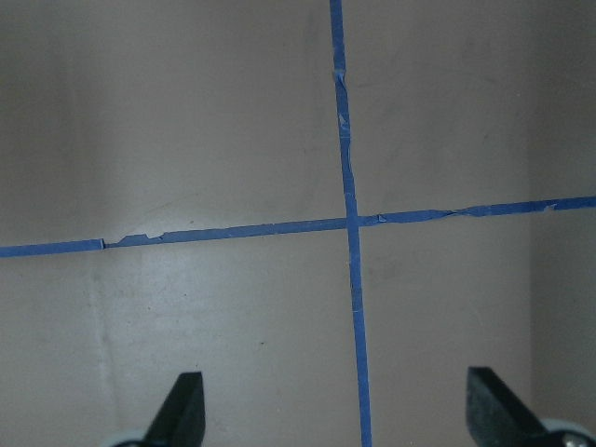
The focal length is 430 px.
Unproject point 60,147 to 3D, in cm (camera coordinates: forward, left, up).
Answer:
(39.1, 22.1, 6.6)

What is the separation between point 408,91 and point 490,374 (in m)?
0.295

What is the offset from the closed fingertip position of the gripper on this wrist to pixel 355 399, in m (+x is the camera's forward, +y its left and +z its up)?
(0.262, -0.040, -0.115)

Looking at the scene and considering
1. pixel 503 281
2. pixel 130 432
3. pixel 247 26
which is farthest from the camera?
pixel 130 432

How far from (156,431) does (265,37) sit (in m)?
0.340

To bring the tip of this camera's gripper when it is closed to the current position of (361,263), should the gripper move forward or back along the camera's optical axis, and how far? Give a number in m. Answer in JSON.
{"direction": "forward", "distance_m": 0.243}

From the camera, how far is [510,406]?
11.8cm

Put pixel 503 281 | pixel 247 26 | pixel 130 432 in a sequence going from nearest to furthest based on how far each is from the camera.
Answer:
pixel 247 26 → pixel 503 281 → pixel 130 432

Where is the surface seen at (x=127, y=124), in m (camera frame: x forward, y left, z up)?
(0.387, 0.159, 0.087)

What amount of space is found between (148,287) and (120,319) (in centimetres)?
4.3

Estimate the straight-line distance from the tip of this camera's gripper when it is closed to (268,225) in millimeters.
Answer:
249

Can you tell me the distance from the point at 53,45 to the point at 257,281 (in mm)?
279

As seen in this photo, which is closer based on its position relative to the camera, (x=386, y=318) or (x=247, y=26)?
(x=247, y=26)

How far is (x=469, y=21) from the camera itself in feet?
1.217

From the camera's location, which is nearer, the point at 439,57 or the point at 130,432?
the point at 439,57

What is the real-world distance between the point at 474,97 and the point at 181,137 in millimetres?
264

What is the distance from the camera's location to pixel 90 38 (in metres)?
0.378

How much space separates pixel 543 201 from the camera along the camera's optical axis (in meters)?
0.392

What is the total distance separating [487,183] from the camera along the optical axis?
0.390 m

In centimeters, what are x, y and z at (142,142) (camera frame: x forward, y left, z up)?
(38.9, 14.6, 7.1)

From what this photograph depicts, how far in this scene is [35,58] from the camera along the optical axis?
0.380 meters

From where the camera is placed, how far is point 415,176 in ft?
1.281

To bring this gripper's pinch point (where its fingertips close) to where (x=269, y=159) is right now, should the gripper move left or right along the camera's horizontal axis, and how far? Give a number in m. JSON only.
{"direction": "left", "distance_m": 0.042}

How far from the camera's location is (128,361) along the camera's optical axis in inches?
16.48

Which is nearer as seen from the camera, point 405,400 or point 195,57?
point 195,57

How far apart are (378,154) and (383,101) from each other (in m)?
0.047

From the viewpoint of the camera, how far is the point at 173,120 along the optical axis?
0.386 m
